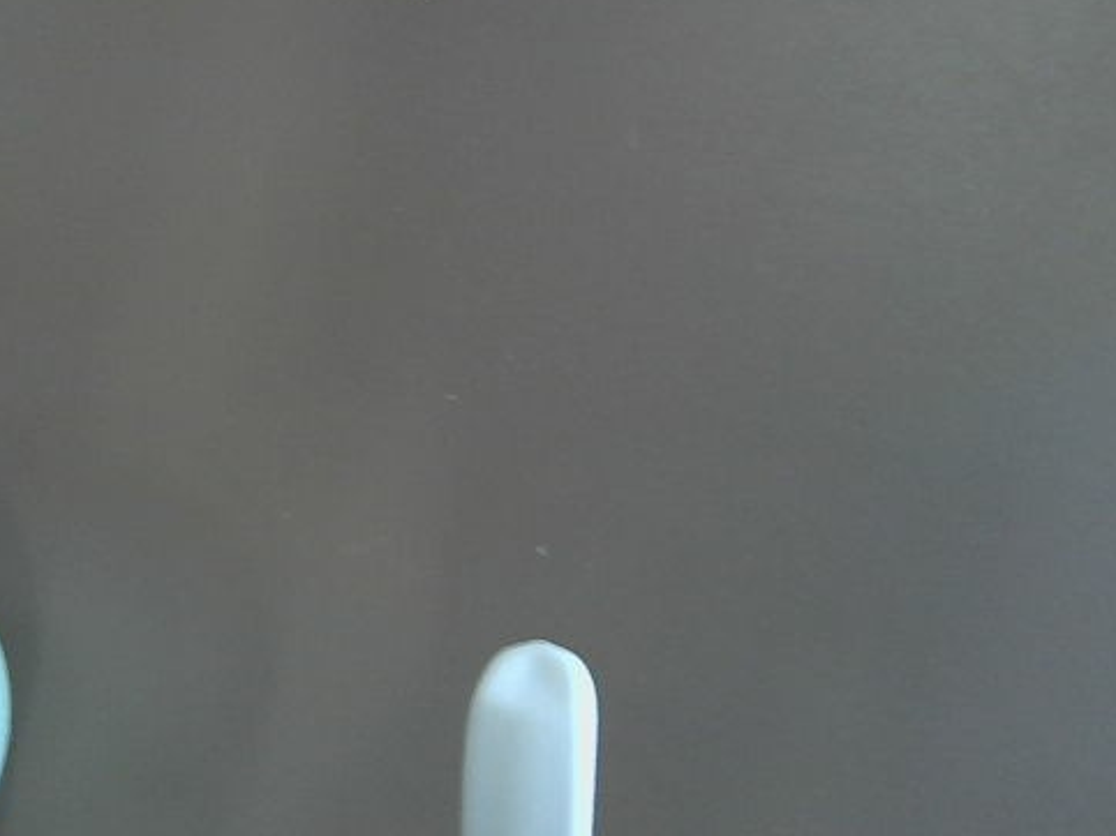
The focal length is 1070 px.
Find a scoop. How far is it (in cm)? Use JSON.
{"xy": [534, 717], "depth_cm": 14.2}
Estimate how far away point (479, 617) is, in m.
0.33
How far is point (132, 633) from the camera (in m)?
0.35
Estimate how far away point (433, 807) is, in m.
0.32
